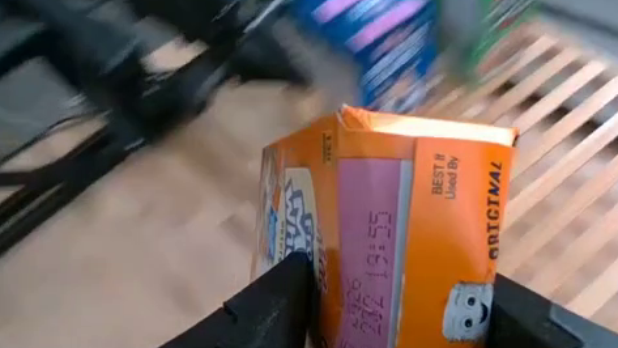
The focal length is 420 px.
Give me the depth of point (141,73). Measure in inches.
~25.3 inches
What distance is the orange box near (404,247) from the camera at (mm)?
~73 millimetres
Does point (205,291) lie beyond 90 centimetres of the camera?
no
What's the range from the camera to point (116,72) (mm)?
~611 millimetres
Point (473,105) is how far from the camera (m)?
~0.388 metres
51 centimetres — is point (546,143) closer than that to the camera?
yes
